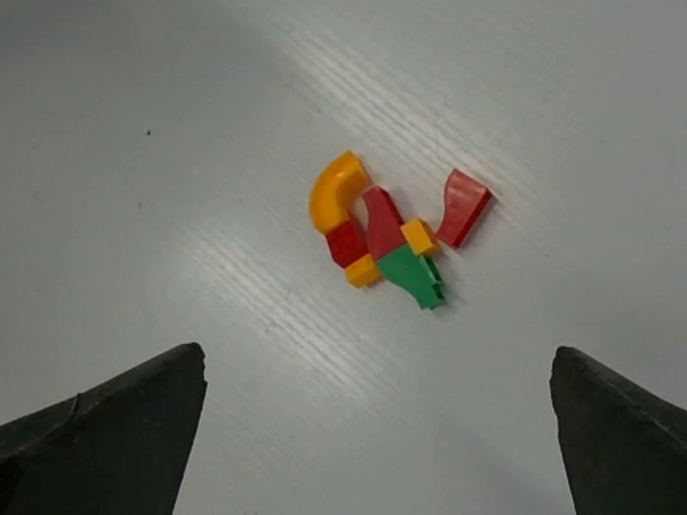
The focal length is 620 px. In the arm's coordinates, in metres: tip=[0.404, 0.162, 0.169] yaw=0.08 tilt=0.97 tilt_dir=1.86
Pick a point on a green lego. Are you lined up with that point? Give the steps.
Green lego: at (410, 271)
Going straight down, the gripper lands at: (481, 340)
Error right in the picture ≈ -0.030 m
Error up in the picture ≈ 0.033 m
Picture right, in the arm's axes = (cos(yaw), sin(yaw)) = (cos(0.08), sin(0.08)) = (0.997, 0.080)
Picture up, in the arm's axes = (-sin(yaw), cos(yaw)) = (-0.080, 0.997)
Move = error right × picture right + error up × picture up = -0.030 × (0.997, 0.080) + 0.033 × (-0.080, 0.997) = (-0.033, 0.031) m
Target = tip + move = (0.404, 0.162) + (-0.033, 0.031) = (0.371, 0.193) m
Distance to move = √((-0.033)² + 0.031²) = 0.045 m
Lined up (within 0.02 m)? 0.045 ≥ 0.02, so no
